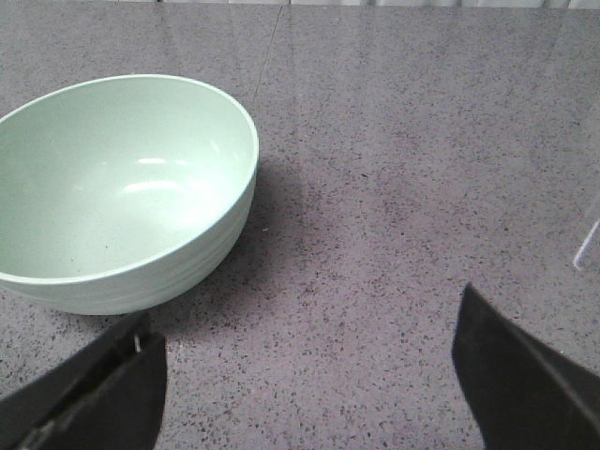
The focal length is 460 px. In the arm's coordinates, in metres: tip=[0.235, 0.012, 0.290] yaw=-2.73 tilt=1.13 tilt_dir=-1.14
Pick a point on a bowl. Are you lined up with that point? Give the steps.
Bowl: pixel (127, 172)
Where the gripper would land, going straight down: below the picture
Offset right in the picture ≈ -0.154 m
Offset up in the picture ≈ 0.242 m
Picture right, in the arm's axes = (cos(yaw), sin(yaw)) = (cos(-2.73), sin(-2.73)) = (-0.916, -0.400)
Picture up, in the arm's axes = (-sin(yaw), cos(yaw)) = (0.400, -0.916)
Move = offset right * picture right + offset up * picture up = -0.154 * (-0.916, -0.400) + 0.242 * (0.400, -0.916) = (0.238, -0.160) m
New position = tip + move = (0.235, 0.012) + (0.238, -0.160) = (0.473, -0.148) m
Distance to move = sqrt(0.238^2 + (-0.160)^2) = 0.287 m
Lined up (within 0.02 m)? 0.287 >= 0.02, so no
